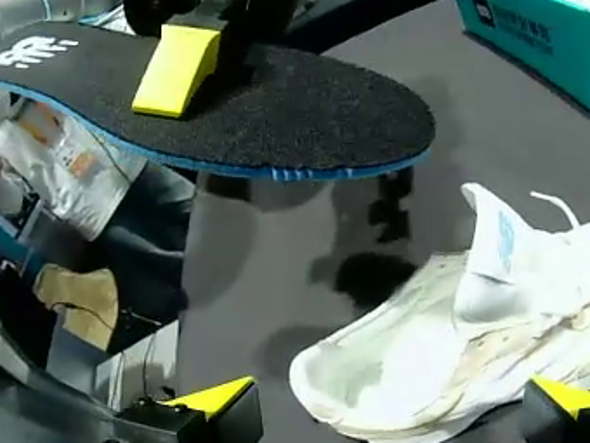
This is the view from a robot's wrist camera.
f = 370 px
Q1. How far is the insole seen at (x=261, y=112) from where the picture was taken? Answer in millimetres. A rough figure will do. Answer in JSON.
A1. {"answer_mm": 136}

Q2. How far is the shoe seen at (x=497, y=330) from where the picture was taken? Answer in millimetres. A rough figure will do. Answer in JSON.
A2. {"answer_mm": 159}

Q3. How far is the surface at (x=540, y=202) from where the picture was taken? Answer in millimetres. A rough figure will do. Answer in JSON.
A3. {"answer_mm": 298}

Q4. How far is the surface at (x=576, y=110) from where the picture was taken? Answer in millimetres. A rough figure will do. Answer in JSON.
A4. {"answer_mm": 334}

